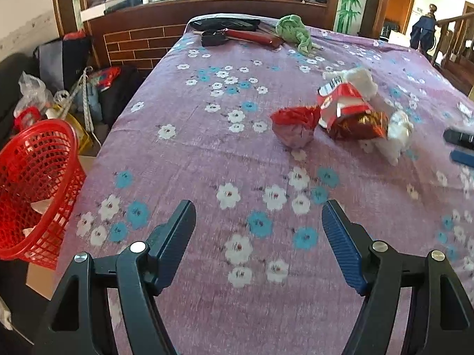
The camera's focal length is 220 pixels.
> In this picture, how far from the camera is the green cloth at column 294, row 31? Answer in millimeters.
484 millimeters
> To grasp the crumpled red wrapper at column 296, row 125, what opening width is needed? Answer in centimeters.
5.0 centimeters
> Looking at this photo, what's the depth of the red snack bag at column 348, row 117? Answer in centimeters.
23.7 centimeters
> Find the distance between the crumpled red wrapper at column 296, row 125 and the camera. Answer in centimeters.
22.0 centimeters
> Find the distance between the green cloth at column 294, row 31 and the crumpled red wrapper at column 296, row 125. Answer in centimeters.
38.1 centimeters
